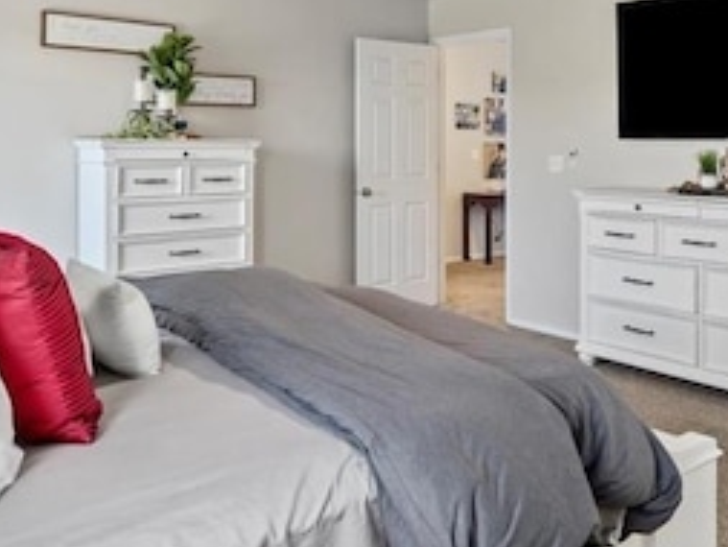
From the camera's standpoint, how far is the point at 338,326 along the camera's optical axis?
212cm

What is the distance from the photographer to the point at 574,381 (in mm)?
1850

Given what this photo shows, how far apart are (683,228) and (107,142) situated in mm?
2950

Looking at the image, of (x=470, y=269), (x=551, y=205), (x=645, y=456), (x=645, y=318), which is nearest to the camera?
(x=645, y=456)

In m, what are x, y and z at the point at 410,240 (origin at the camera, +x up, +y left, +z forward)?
(0.27, -0.35, 5.92)

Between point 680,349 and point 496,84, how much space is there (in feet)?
16.3

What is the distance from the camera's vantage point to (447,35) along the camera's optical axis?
5.73m

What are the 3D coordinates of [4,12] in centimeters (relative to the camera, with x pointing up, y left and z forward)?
(137, 186, 421)

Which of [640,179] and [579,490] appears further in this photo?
[640,179]

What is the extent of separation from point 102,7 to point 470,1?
8.14 ft

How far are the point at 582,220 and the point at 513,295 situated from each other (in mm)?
1214

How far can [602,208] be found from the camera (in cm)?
431

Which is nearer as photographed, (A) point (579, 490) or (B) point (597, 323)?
(A) point (579, 490)

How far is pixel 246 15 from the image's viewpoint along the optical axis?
505 centimetres

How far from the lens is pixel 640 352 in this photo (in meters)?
4.28

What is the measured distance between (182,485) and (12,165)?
342 centimetres

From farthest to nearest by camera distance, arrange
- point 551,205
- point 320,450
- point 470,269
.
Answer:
point 470,269
point 551,205
point 320,450

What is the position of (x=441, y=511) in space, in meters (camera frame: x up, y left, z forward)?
(-0.40, -0.14, 1.50)

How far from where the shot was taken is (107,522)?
1333 mm

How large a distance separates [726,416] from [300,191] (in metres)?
2.96

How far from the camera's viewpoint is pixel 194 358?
224cm

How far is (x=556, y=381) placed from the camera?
1.83 m

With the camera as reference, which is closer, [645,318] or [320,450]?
[320,450]
